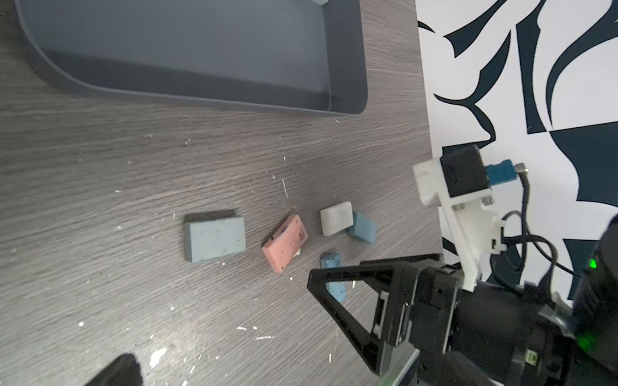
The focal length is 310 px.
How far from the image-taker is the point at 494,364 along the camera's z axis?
191 mm

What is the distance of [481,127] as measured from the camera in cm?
59.5

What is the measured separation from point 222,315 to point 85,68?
0.172 metres

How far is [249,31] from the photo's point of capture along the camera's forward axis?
0.829 ft

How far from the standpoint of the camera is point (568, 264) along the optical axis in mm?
558

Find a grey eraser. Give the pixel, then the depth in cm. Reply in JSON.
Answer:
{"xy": [213, 239], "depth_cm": 20.9}

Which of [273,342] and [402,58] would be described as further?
[402,58]

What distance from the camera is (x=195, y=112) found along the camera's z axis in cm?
21.3

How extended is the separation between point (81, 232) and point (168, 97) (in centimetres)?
8.4

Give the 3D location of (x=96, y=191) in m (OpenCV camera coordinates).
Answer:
(-0.119, -0.001, 0.163)

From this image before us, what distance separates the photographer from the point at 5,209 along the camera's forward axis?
5.23 inches

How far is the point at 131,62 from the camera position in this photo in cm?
17.8

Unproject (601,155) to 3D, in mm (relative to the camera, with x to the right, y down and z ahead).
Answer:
(438, -52, 508)

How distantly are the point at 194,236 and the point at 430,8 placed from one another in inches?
23.96

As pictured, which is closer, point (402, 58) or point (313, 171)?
point (313, 171)

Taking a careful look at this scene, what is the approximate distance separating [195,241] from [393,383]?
36.4cm

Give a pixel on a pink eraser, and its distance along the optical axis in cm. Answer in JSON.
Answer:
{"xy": [284, 243], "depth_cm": 26.4}

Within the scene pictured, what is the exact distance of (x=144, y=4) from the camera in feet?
0.607

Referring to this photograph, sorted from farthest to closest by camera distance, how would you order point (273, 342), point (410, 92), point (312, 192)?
point (410, 92) > point (312, 192) > point (273, 342)
